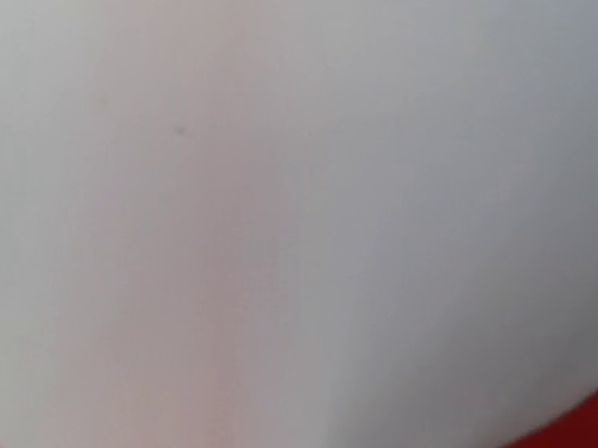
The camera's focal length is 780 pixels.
Query: Say whether point [430, 214] is located less than 0.08 m from the camera that shot this. (yes/no)
Result: No.
Query: Next: point [202, 83] or point [412, 211], which is closer to the camera?
Result: Point [412, 211].
Query: More than 0.3 m between the camera and point [148, 113]? (yes/no)
Result: No.
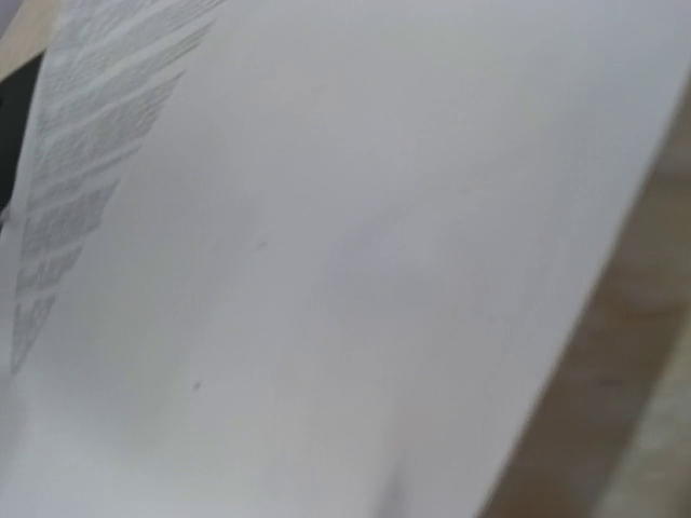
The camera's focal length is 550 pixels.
Query: Say whether point [553, 73] is located less than 0.3 m from the camera that shot this. (yes/no)
Result: Yes.
Query: Next: point [505, 165] or point [419, 29], which is closer to the camera?
Result: Point [505, 165].
Query: More than 0.24 m between the camera and point [576, 119]? (yes/no)
Result: No.
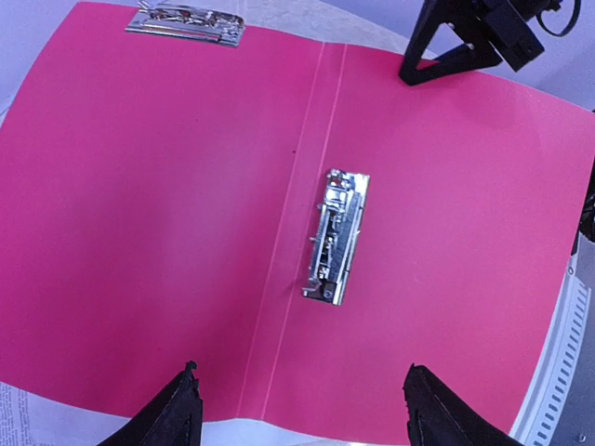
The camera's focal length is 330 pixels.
Query: Say whether point [267, 292] is located less than 0.1 m from the camera that shot this. (yes/no)
Result: No.
Query: Next: point [540, 85] or point [129, 92], which is closer to the camera?
Result: Point [129, 92].
Query: More than 0.3 m between the camera and point [535, 306]? (yes/no)
Result: No.
